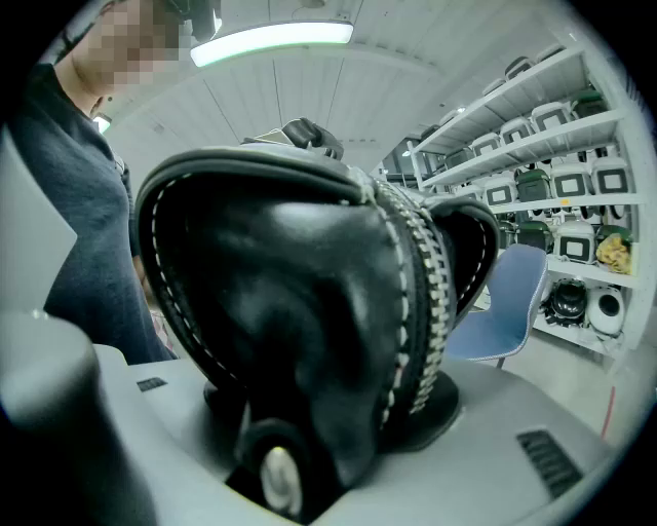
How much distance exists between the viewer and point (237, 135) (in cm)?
186.1

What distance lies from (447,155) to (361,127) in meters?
1.85

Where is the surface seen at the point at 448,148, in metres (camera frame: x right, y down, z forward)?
(1.489, -1.442, 1.388)

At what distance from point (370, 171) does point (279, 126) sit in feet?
9.48

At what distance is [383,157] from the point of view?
3.32 meters

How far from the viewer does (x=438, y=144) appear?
52.14 inches

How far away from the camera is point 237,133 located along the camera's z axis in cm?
181.4

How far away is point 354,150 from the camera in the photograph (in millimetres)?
2999

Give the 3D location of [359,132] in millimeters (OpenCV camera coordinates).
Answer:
(586, -2505, 2406)

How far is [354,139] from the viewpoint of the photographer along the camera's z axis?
8.557ft

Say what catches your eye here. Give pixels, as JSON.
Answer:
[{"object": "blue chair", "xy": [508, 307]}, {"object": "bag", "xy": [307, 307]}]

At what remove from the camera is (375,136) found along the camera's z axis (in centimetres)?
253.9

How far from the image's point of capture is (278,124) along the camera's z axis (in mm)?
1898

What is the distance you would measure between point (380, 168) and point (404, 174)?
35.05 inches
